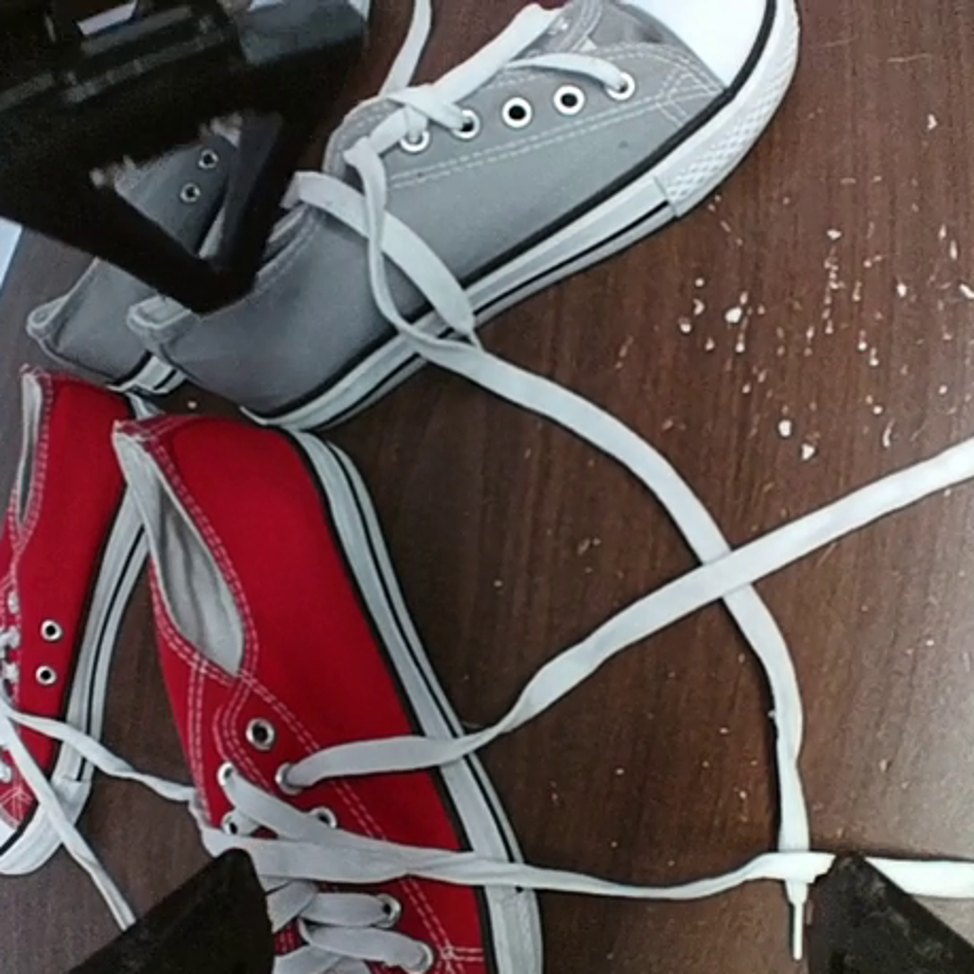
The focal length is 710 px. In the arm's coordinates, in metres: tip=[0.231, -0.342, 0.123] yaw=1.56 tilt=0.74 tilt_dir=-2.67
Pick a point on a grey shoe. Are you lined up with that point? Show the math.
Grey shoe: pixel (563, 164)
Going straight down, the gripper lands at: (687, 792)
Gap right in the picture: about -0.020 m
Gap up in the picture: about 0.182 m
Picture right, in the arm's axes = (cos(yaw), sin(yaw)) = (cos(1.56), sin(1.56)) = (0.011, 1.000)
Picture up, in the arm's axes = (-sin(yaw), cos(yaw)) = (-1.000, 0.011)
Move = gap right * picture right + gap up * picture up = -0.020 * (0.011, 1.000) + 0.182 * (-1.000, 0.011) = (-0.182, -0.018) m
Target = tip + move = (0.231, -0.342) + (-0.182, -0.018) = (0.049, -0.360) m
Distance to move = sqrt((-0.182)^2 + (-0.018)^2) = 0.183 m
Lined up (within 0.02 m)? 0.183 >= 0.02, so no
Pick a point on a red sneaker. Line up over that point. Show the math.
Red sneaker: pixel (73, 550)
Going straight down, the gripper lands at: (687, 792)
Gap right in the picture: about -0.230 m
Gap up in the picture: about 0.076 m
Picture right, in the arm's axes = (cos(yaw), sin(yaw)) = (cos(1.56), sin(1.56)) = (0.011, 1.000)
Picture up, in the arm's axes = (-sin(yaw), cos(yaw)) = (-1.000, 0.011)
Move = gap right * picture right + gap up * picture up = -0.230 * (0.011, 1.000) + 0.076 * (-1.000, 0.011) = (-0.079, -0.229) m
Target = tip + move = (0.231, -0.342) + (-0.079, -0.229) = (0.152, -0.571) m
Distance to move = sqrt((-0.079)^2 + (-0.229)^2) = 0.242 m
Lined up before the move (within 0.02 m)? 0.242 >= 0.02, so no
